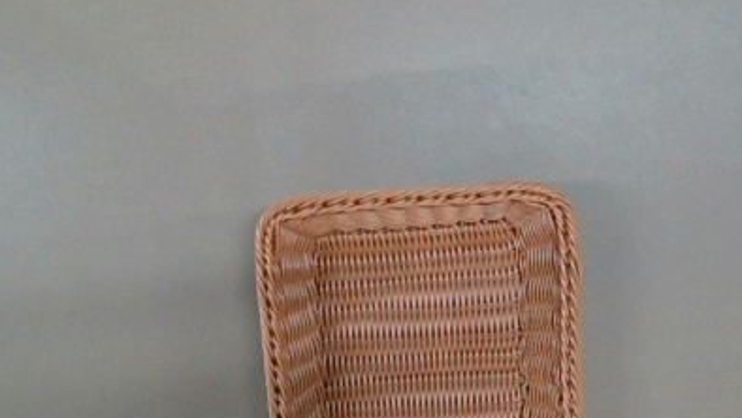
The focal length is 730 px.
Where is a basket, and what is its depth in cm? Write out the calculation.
Location: (422, 307)
Edge pixels: (269, 407), (579, 388)
Size in pixels = √((579 − 269)² + (407 − 388)²) = 311 px
Physical size ≈ 24.6 cm
Distance from the camera = focal length × physical size ÷ size in pixels = 730 × 24.6 ÷ 311 = 57.7 cm
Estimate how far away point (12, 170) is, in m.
0.606
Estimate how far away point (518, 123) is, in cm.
60.0
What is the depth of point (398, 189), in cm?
60.8
